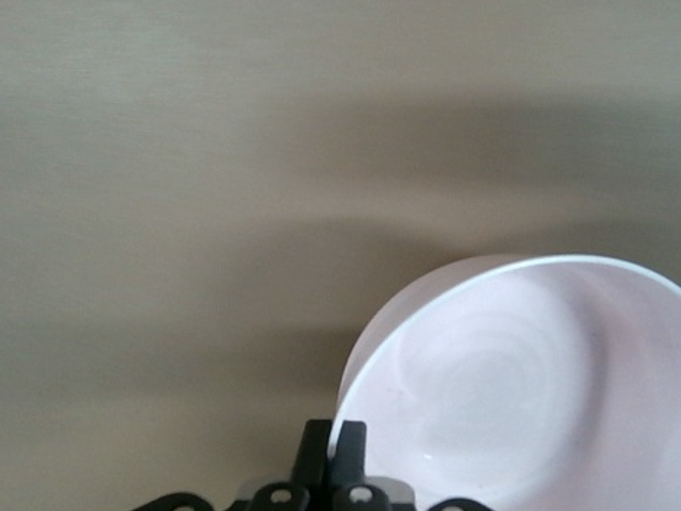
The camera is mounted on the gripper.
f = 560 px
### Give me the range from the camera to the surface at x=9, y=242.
The surface at x=9, y=242 sits about 205 millimeters away.

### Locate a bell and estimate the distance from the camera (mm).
This image doesn't seem to have a bell in it.

